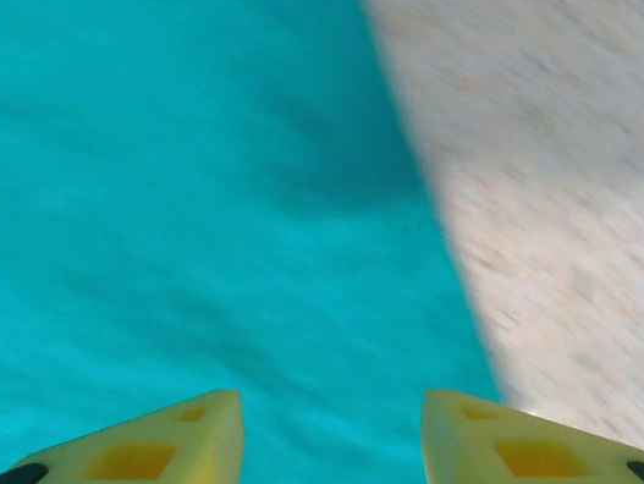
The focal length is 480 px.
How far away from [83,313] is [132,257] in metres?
0.03

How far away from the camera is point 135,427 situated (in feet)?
0.25

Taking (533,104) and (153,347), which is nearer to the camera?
(533,104)

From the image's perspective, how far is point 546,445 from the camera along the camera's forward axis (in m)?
0.07

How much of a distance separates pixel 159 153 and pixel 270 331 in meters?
0.07

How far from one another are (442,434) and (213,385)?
0.11m

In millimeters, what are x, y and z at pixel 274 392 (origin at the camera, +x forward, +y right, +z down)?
(165, -16, 52)

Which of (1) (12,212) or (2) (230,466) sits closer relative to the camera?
(2) (230,466)

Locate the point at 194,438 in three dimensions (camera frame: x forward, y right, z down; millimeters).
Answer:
(72, -19, 29)

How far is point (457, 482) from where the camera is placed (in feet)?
0.23

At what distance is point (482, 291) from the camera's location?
0.15m

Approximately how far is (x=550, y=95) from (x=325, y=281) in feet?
0.29

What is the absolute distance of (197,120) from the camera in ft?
0.51

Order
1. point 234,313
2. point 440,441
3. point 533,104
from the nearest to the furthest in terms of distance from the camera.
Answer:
1. point 440,441
2. point 533,104
3. point 234,313

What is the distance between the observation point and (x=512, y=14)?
14.0cm

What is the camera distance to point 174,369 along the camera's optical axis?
16.8cm

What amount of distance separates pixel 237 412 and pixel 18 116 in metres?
0.14

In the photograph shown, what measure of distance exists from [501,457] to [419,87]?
111 mm

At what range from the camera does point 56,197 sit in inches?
6.55

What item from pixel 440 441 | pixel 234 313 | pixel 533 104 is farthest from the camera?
pixel 234 313

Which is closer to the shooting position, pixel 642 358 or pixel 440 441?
pixel 440 441

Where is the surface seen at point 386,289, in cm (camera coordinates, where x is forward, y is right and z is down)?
(15.7, 2.1, 1.5)

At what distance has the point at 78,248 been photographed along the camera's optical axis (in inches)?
6.61
